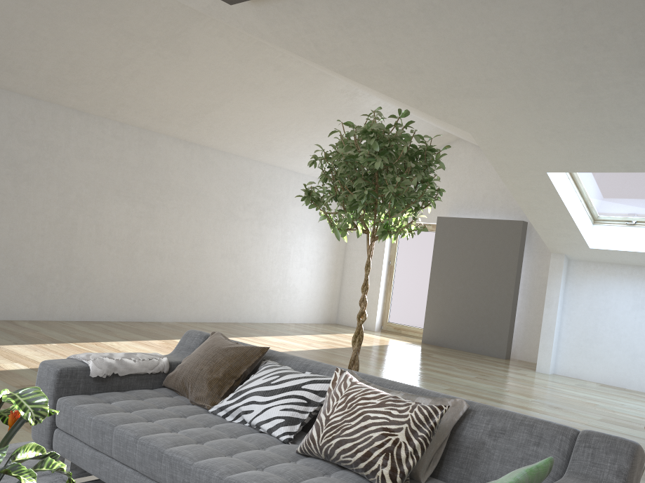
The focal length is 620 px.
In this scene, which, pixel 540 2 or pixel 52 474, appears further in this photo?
pixel 540 2

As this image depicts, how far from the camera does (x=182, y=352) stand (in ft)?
11.6

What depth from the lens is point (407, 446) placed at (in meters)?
2.13

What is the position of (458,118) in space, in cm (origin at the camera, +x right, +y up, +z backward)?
(144, 130, -662)

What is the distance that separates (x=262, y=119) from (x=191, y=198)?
1.66 metres

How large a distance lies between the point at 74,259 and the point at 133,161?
5.28 ft

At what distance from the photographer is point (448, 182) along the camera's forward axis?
11176 millimetres

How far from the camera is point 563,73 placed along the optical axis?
541cm

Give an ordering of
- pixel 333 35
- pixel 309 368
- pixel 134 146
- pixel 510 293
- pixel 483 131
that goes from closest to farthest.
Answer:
pixel 309 368 < pixel 333 35 < pixel 483 131 < pixel 134 146 < pixel 510 293

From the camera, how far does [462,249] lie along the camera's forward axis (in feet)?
34.3

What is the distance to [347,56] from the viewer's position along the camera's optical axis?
6405 mm

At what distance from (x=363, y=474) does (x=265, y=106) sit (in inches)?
295

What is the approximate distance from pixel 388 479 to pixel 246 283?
882cm

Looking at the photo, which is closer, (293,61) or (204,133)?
(293,61)

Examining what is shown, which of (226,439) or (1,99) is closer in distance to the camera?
(226,439)

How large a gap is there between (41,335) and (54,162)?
2.39 metres

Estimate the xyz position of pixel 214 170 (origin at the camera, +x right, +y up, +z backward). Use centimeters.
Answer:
(-171, 111, -1013)

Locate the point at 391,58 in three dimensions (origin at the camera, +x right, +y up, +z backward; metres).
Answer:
(0.68, 1.77, -6.15)

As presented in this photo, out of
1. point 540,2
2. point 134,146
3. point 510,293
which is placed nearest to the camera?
point 540,2

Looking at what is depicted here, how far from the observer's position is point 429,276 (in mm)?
11468

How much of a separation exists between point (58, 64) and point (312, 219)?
17.8ft

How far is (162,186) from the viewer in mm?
9451

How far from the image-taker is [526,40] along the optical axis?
523 centimetres
